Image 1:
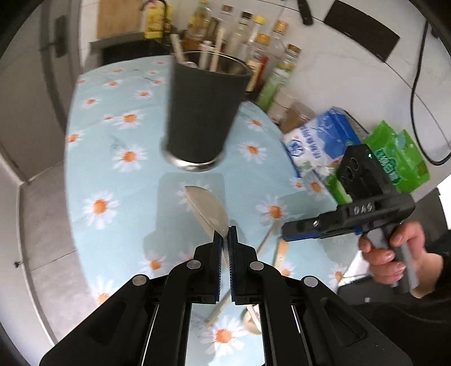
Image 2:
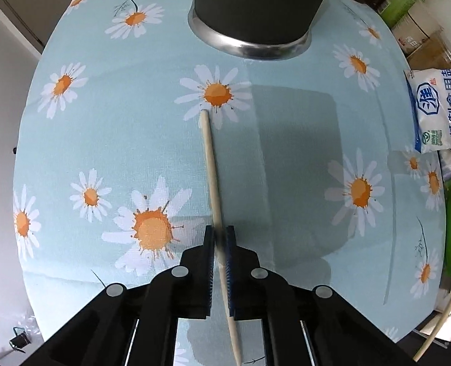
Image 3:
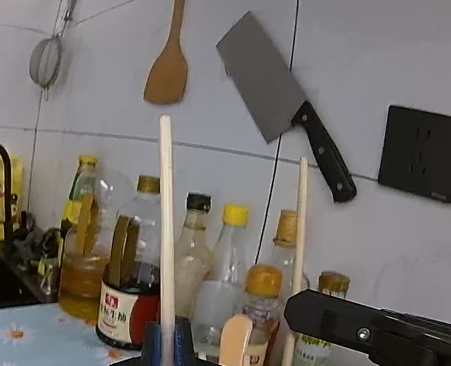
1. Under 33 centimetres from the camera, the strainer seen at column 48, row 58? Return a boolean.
false
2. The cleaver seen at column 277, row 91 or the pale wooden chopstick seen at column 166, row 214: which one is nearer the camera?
the pale wooden chopstick
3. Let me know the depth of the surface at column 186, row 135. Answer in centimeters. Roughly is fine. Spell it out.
fifty-seven centimetres
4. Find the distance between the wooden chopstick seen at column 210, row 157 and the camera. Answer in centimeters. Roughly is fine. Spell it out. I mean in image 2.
thirteen centimetres
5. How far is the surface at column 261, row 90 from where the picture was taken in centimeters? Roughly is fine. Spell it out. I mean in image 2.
fourteen centimetres
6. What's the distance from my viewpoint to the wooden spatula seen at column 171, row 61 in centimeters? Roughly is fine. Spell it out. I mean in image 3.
fifty-nine centimetres
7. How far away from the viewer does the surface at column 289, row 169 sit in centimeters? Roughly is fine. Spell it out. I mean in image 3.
forty-six centimetres
